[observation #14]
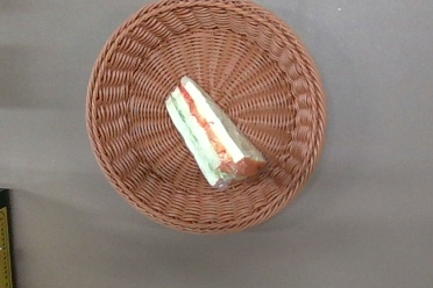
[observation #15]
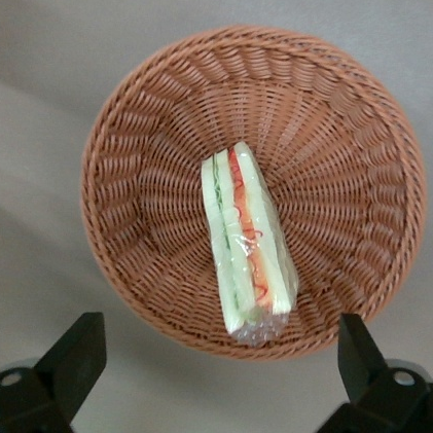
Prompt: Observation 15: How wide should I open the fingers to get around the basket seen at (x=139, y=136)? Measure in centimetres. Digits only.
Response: 29.0

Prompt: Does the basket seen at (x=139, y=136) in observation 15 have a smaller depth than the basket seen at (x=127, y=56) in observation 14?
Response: yes

